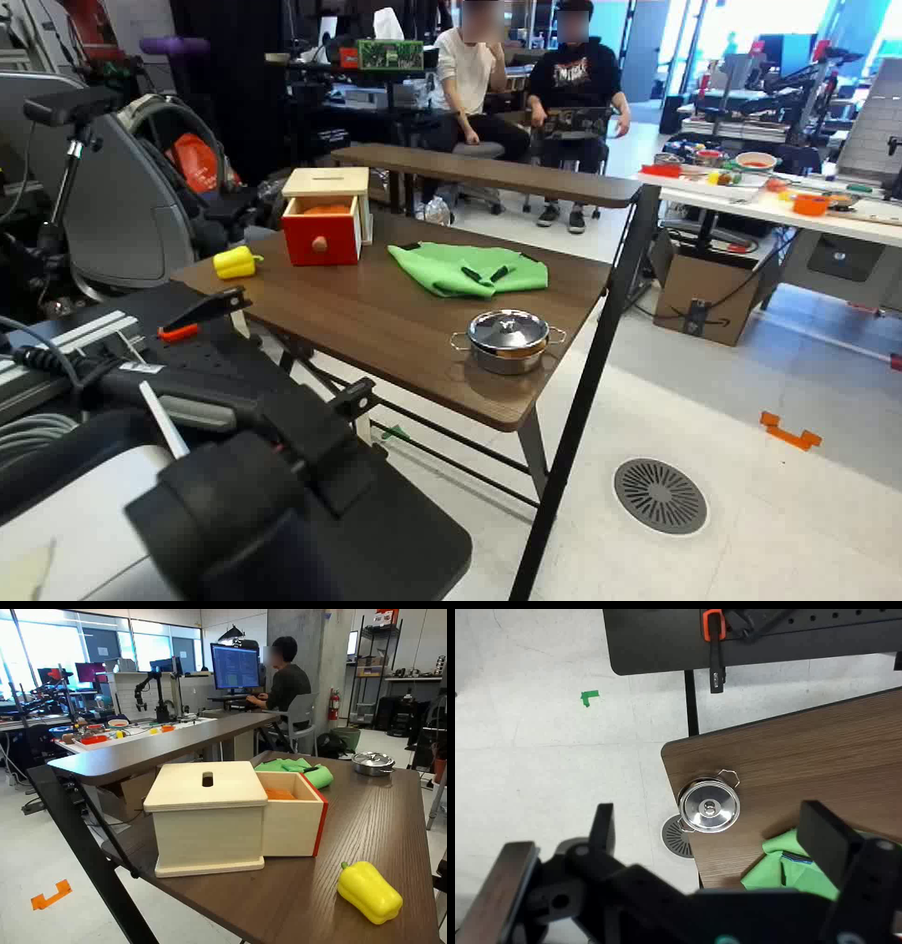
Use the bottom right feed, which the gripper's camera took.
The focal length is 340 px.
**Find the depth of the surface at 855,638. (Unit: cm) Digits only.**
50.1

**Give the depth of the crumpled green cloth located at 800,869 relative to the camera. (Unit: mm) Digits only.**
629

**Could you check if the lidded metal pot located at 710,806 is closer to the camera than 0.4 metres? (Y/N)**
N

